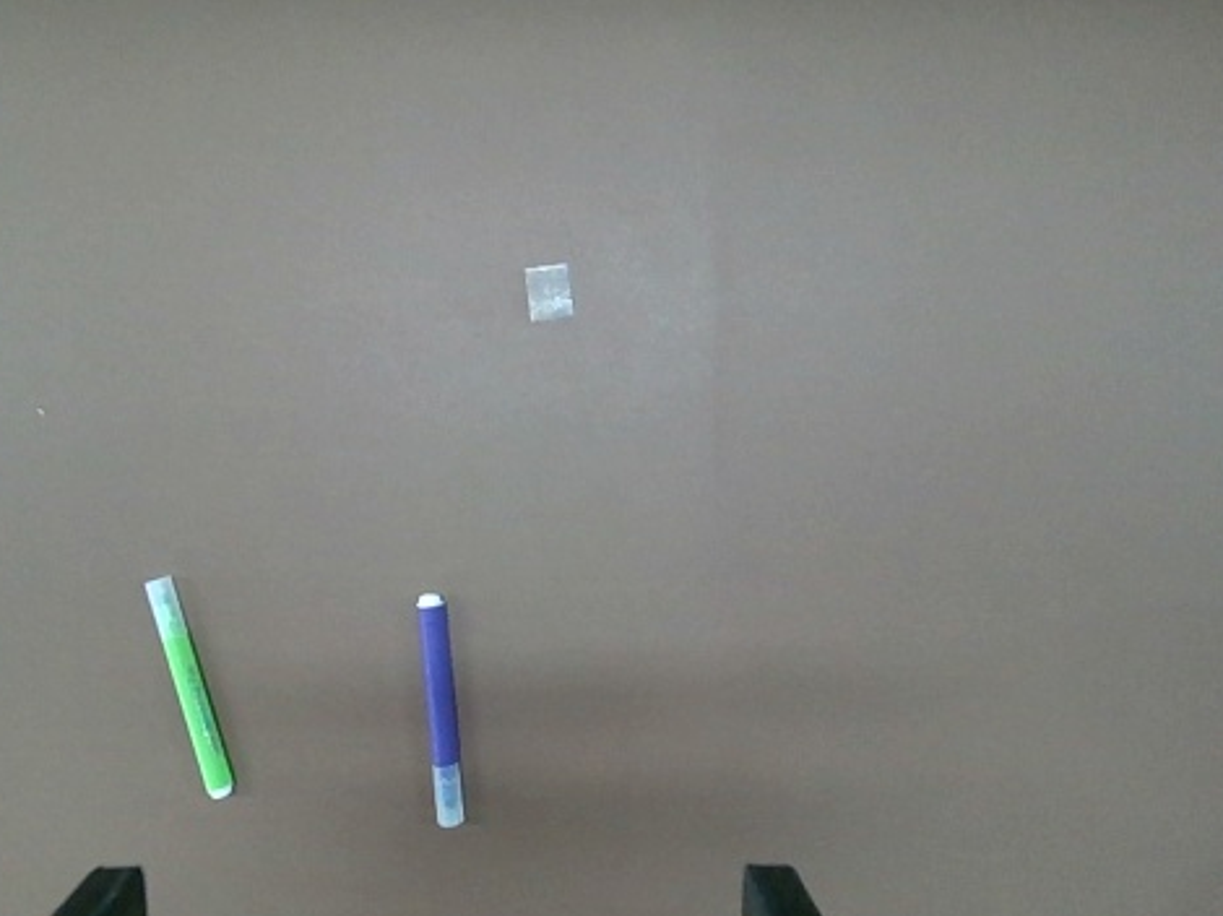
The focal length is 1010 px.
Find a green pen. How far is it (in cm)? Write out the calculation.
Pixel: (191, 690)
Endpoints: (158, 577), (224, 797)
Span in the image = √((224 - 158)² + (797 - 577)²) = 230 px
True span ≈ 13.2 cm
Distance = focal length · true span / span in the image = 1010 · 13.2 / 230 = 58.0 cm
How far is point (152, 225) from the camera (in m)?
0.57
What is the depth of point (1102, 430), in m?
0.54
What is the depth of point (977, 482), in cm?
54.2
